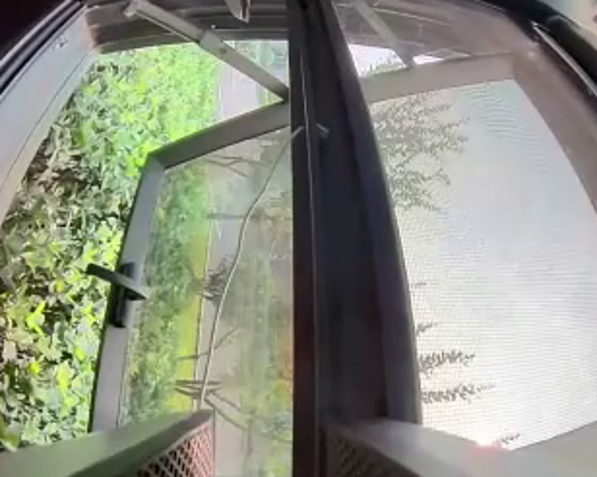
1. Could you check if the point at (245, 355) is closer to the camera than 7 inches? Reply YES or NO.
NO
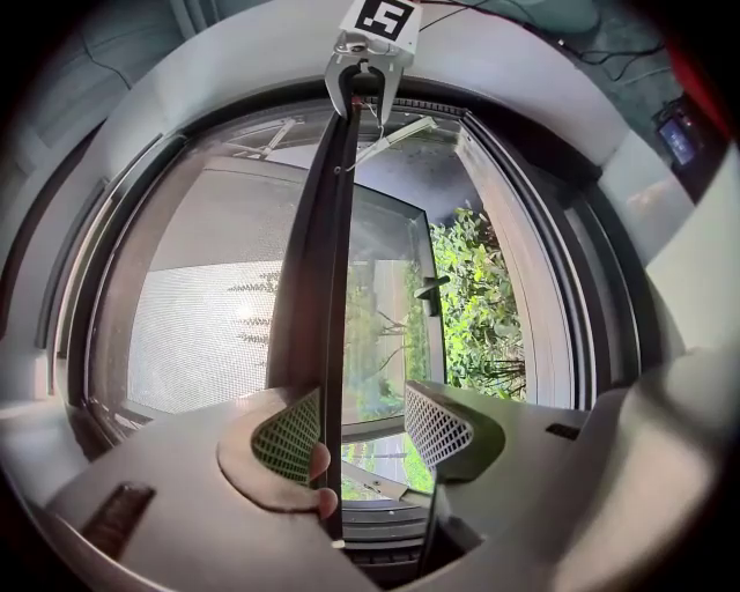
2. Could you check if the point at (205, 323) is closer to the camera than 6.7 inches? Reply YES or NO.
NO
